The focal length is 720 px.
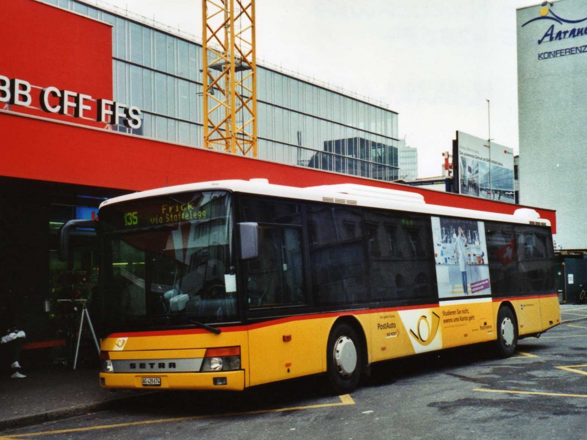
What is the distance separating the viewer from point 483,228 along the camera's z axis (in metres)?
14.5

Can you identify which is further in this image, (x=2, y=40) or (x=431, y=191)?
(x=431, y=191)

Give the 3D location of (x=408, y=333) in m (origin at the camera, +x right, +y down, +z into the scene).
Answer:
(1.88, 1.86, 11.65)

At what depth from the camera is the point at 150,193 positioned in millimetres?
9338

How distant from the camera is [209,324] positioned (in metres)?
8.51

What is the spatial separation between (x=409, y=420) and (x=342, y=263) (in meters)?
2.96

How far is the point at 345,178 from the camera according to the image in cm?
1847

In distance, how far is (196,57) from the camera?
160 ft

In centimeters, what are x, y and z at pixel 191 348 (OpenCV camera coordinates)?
(-122, 154, 856)

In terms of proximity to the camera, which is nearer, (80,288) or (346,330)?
(346,330)

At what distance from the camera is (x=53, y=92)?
15.0m

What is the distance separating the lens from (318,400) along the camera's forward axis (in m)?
9.79

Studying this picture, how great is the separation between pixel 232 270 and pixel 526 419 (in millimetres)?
3696

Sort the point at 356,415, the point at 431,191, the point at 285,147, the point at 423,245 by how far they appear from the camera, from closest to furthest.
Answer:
the point at 356,415 < the point at 423,245 < the point at 431,191 < the point at 285,147

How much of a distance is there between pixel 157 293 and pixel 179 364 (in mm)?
926

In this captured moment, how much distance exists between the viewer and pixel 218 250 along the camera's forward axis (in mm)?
8599

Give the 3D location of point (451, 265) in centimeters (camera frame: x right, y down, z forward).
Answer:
(290, 84, 1314)

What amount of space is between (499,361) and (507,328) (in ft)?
3.50

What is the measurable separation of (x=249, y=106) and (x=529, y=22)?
19859 mm

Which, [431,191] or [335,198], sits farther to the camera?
[431,191]

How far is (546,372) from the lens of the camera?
38.6 ft

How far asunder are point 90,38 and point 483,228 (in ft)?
32.1

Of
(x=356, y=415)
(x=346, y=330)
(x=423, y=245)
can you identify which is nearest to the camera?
(x=356, y=415)
